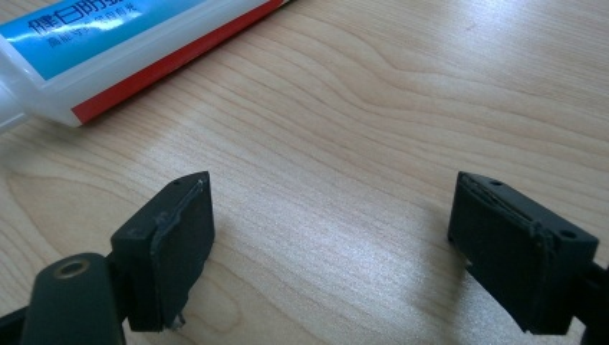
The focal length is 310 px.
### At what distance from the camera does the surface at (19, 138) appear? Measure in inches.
Approximately 4.9 in.

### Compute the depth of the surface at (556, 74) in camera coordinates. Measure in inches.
5.5 in.

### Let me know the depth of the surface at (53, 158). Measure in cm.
Maybe 11.9 cm.

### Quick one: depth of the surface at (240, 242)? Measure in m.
About 0.103 m.

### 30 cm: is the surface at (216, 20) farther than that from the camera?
nope

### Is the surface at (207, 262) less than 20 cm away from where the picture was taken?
yep

